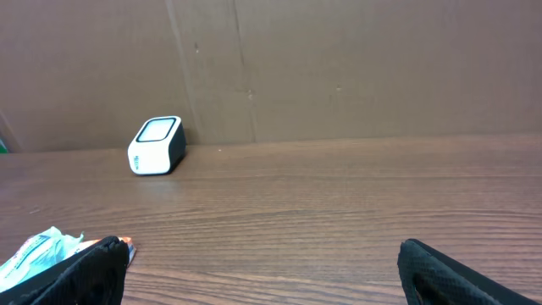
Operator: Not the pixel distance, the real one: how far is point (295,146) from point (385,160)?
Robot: roughly 18.8 centimeters
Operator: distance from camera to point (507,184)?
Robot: roughly 39.9 centimeters
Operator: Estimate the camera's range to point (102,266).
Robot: roughly 7.9 centimeters
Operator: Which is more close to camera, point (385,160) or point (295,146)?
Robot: point (385,160)
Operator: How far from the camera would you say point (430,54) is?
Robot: roughly 51.0 centimeters
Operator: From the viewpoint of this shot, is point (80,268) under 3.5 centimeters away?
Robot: no
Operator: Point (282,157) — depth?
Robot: roughly 57.1 centimeters
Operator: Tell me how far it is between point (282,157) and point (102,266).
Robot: roughly 49.8 centimeters
